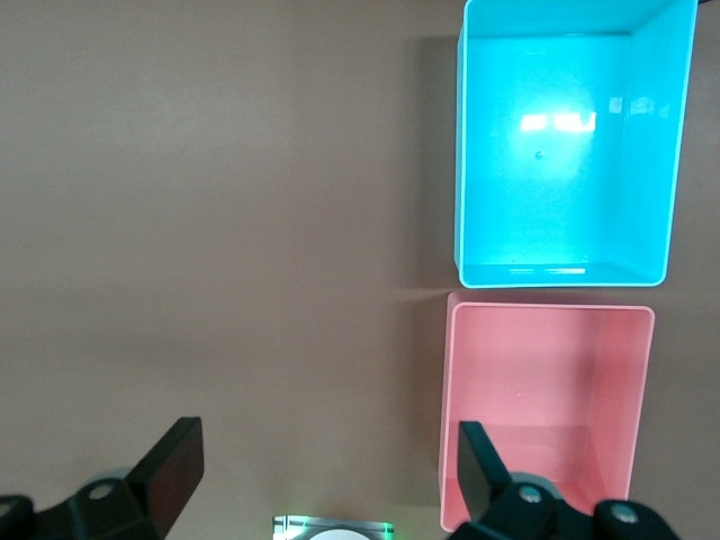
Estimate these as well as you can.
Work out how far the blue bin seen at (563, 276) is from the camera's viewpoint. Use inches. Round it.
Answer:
~22 in
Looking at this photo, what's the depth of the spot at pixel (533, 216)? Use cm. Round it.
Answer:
~59 cm
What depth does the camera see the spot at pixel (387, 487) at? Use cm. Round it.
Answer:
~68 cm
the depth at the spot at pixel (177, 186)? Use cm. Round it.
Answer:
~61 cm
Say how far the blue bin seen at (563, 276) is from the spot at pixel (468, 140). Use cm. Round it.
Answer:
~22 cm
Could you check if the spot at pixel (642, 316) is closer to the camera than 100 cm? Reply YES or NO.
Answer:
YES
